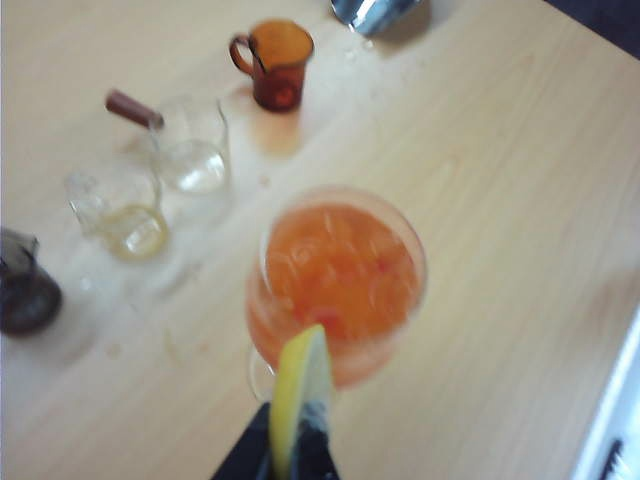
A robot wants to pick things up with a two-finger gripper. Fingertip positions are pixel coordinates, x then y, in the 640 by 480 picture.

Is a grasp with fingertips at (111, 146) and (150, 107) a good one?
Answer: Yes

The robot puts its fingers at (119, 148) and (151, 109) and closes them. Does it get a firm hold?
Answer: Yes

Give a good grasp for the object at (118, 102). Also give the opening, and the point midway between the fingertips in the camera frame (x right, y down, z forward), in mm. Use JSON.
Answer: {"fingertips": [[124, 156], [152, 104]], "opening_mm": 61, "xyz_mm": [-167, -98, 403]}

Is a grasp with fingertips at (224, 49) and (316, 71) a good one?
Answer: Yes

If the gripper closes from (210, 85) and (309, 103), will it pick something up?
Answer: No

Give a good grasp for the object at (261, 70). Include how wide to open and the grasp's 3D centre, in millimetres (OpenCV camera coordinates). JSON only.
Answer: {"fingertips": [[222, 55], [315, 77]], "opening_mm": 90, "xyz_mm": [-56, -167, 436]}

